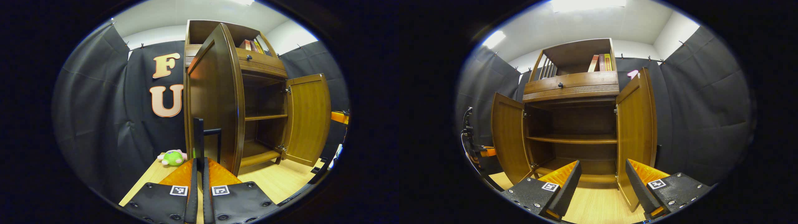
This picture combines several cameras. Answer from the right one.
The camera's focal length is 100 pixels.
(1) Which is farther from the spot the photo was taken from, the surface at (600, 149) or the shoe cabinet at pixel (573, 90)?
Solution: My answer is the surface at (600, 149).
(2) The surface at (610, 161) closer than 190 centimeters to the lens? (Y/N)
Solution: Y
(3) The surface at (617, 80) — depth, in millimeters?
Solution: The depth is 465 millimeters.
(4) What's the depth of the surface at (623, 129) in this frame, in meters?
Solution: About 0.374 meters.
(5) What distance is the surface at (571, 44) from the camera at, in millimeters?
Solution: About 606 millimeters from the camera.
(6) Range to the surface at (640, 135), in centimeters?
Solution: 21.3 centimeters from the camera.
